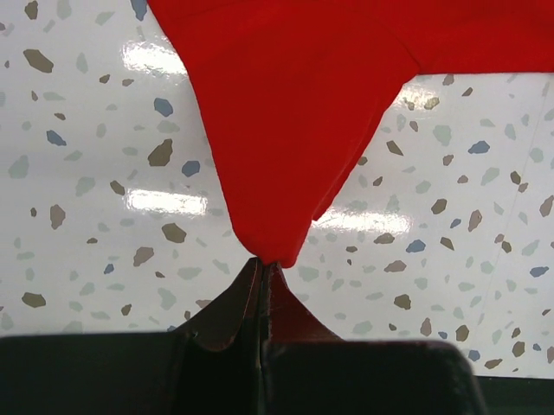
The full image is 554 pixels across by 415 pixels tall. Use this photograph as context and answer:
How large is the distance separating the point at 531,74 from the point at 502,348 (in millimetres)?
270

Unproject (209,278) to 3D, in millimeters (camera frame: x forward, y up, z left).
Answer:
(300, -61, 65)

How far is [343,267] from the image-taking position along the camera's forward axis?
310 millimetres

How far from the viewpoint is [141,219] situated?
281mm

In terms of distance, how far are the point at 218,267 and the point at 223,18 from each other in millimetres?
200

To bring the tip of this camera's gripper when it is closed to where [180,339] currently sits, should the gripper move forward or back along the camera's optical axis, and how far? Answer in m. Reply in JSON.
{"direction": "back", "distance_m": 0.112}

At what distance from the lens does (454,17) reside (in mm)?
261

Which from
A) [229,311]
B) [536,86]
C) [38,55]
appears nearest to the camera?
[229,311]

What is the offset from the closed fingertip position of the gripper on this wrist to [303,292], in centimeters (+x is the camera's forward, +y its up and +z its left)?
(16.4, -5.2, -2.7)

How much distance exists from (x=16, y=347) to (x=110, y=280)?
0.954 feet

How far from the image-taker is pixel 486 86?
28.2 cm

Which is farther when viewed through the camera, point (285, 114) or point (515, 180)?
point (515, 180)

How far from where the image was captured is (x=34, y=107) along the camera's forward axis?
0.253 metres

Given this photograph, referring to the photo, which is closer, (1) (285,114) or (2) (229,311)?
(2) (229,311)

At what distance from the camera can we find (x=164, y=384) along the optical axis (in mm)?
32

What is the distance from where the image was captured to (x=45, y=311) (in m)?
0.293

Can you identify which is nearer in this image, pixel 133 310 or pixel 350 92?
pixel 350 92

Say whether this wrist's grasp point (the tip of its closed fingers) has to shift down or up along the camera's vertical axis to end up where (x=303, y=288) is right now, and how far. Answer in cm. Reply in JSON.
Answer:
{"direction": "down", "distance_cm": 4.8}

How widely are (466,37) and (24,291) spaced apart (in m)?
0.423

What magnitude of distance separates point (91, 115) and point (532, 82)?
14.34 inches

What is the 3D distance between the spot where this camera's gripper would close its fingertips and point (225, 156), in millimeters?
148

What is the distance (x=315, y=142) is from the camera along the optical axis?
0.900 ft

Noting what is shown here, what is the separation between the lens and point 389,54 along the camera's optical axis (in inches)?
10.45

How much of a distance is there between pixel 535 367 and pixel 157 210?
0.422 m

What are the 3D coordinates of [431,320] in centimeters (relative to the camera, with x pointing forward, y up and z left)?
(33.4, -11.0, -14.8)

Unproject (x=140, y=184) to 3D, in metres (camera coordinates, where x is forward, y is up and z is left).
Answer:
(0.274, 0.021, 0.116)

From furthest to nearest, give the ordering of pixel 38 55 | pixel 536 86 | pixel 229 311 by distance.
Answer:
1. pixel 536 86
2. pixel 38 55
3. pixel 229 311
